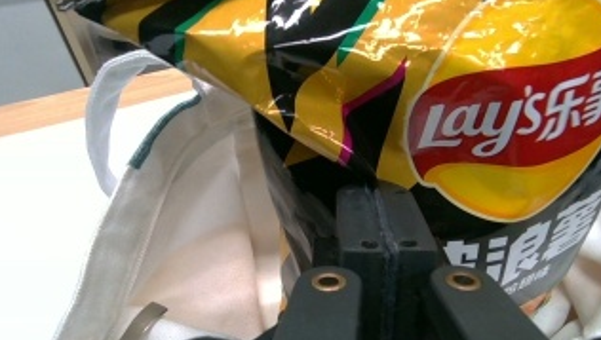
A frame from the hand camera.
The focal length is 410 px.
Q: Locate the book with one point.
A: no book in this image
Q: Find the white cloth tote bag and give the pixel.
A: [181, 240]
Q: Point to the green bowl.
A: can't see any green bowl
